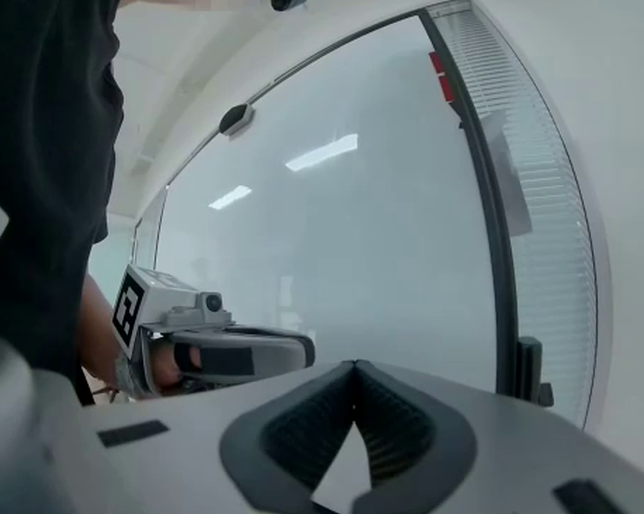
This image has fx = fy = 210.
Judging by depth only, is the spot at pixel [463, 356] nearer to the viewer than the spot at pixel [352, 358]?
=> yes
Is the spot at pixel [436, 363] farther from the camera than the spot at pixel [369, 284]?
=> no
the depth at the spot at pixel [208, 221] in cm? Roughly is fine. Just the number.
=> 70
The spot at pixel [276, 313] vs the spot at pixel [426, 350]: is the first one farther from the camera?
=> yes
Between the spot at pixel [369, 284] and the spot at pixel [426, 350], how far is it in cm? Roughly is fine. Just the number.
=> 12
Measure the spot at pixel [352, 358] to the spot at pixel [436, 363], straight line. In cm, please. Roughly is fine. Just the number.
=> 13
